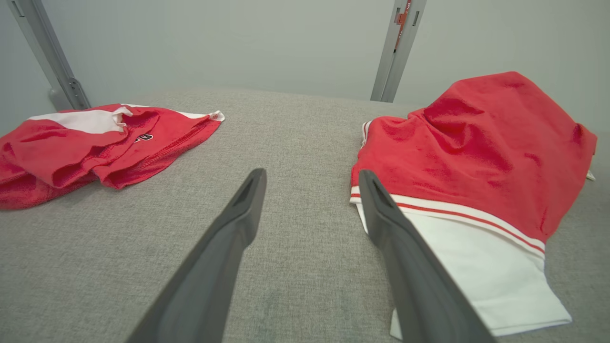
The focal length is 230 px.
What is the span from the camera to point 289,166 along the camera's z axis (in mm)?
250

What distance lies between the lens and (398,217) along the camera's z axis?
0.077 metres

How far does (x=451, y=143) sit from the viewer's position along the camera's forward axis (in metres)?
0.266

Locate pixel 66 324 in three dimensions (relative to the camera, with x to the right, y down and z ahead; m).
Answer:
(-0.149, 0.102, 0.134)

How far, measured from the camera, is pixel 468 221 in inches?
7.60

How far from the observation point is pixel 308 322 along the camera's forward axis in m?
0.147

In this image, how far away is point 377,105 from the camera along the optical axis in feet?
1.341

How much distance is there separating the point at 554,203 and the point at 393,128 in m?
0.157

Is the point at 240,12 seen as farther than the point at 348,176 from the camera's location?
Yes

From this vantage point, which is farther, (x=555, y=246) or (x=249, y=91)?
(x=249, y=91)

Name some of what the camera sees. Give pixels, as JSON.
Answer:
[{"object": "white band", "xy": [473, 215]}]

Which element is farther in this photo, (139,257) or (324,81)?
(324,81)

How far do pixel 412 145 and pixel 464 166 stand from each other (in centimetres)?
5.3

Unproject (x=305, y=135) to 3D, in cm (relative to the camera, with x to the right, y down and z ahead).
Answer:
(0.2, -3.7, 30.0)

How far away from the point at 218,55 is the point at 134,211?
0.611 meters

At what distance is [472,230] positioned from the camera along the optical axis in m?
0.191

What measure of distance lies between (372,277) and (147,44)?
0.835 metres

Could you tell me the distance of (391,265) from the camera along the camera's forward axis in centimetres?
7.1
